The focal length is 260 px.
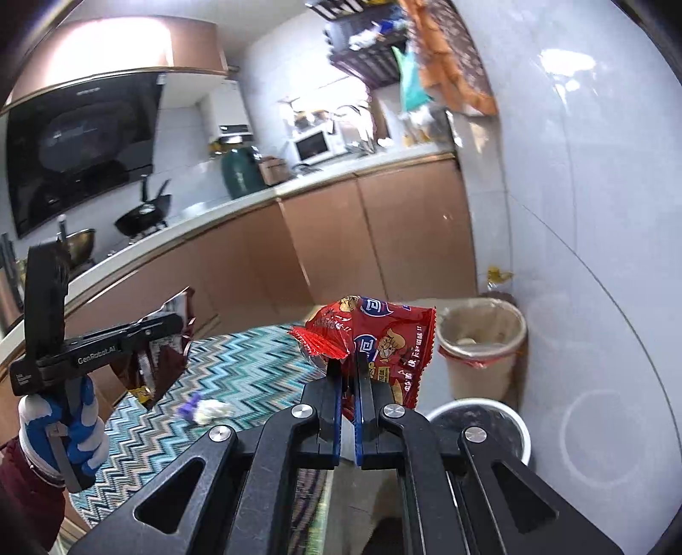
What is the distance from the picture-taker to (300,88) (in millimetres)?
1473

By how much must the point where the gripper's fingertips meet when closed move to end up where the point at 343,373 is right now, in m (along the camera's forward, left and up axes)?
(-0.021, 0.003, 0.001)

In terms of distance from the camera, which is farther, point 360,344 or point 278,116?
point 278,116

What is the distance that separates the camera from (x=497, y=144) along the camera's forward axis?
65.3 centimetres

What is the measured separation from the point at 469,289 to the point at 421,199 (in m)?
0.475

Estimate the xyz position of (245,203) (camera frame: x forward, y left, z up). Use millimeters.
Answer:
(1100, 468, 397)

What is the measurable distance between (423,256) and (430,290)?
7.03 inches

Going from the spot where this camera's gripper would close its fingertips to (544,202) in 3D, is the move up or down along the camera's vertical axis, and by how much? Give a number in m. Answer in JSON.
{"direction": "up", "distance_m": 0.196}

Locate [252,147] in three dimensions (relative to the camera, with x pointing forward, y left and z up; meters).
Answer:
(1.328, 0.566, 0.852)

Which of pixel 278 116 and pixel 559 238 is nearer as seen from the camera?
pixel 559 238

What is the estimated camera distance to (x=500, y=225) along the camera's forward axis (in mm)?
799

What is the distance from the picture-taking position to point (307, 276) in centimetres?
148.8

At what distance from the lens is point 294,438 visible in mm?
69

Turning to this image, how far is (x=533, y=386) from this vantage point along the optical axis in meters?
0.498

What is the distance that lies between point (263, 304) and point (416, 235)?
0.768m

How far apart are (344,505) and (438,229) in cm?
108.4

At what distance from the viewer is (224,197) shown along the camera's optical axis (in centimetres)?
162.2

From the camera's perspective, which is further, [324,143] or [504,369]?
[324,143]

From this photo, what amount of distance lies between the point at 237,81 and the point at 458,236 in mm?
2099

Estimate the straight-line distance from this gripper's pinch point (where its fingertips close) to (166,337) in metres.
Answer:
0.170

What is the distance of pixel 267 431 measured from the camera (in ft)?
0.226

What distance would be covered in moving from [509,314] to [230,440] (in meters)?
0.840

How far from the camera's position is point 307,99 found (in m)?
1.563

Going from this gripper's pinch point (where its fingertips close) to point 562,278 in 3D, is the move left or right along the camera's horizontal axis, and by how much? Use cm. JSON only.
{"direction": "right", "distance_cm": 34.5}

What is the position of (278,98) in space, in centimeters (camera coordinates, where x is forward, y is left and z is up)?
(155.1, 52.5, 144.4)

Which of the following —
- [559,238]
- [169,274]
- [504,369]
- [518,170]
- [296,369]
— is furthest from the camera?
[169,274]

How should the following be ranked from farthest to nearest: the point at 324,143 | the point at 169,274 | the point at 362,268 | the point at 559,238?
1. the point at 324,143
2. the point at 362,268
3. the point at 169,274
4. the point at 559,238
